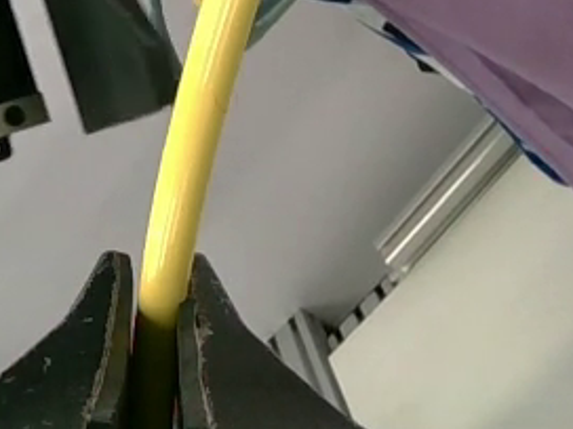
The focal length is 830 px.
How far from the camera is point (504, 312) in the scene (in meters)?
0.645

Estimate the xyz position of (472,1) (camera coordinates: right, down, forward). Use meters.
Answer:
(0.072, -0.084, 0.330)

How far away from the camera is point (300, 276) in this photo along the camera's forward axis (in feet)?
2.708

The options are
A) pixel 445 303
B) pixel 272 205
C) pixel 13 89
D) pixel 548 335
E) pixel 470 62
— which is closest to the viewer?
pixel 13 89

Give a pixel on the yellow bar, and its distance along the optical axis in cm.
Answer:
(247, 1), 9.9 cm

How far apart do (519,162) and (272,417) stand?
66.4cm

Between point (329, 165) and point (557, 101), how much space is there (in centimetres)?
39.6

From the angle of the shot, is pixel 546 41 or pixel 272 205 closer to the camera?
pixel 546 41

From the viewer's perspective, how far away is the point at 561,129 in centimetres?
39.2

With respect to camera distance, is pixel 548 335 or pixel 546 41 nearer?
pixel 546 41

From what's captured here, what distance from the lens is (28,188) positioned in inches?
28.15

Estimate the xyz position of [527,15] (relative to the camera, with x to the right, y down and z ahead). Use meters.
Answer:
(0.094, -0.078, 0.332)

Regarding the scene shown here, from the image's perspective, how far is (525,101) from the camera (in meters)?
0.383

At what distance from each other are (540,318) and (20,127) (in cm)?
47.9

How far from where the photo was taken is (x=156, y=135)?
71.5cm

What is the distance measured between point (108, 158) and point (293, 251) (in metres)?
0.204

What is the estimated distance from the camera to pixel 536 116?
15.31 inches

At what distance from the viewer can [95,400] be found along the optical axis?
8.2 centimetres
